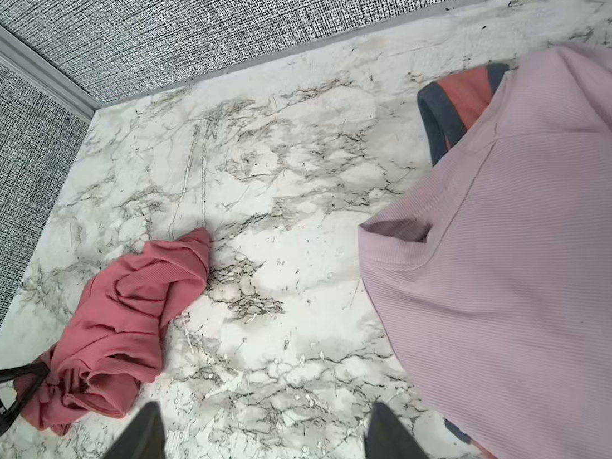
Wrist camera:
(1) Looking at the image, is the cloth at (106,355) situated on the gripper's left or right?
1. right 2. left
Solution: 2
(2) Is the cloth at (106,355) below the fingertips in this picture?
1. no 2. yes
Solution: 1
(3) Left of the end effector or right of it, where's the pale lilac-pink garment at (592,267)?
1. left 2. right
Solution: 2
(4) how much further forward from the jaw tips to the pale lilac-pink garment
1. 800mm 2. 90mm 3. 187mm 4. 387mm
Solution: 2
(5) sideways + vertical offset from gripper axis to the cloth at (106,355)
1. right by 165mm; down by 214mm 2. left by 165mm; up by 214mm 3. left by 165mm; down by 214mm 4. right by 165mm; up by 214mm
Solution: 3
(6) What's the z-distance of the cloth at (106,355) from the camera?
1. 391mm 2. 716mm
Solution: 1
